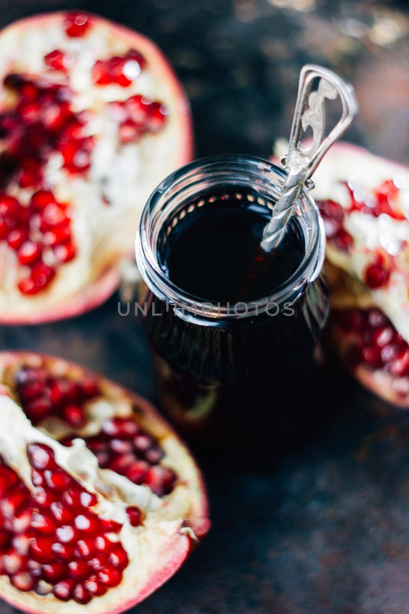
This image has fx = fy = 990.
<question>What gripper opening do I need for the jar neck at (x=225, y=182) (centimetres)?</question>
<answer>5.1</answer>
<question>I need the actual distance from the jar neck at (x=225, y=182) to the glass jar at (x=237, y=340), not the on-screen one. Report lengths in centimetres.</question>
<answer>4.9</answer>
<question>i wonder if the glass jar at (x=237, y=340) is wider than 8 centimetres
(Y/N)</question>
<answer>N</answer>
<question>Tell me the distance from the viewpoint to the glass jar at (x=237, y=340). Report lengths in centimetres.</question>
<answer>28.2</answer>
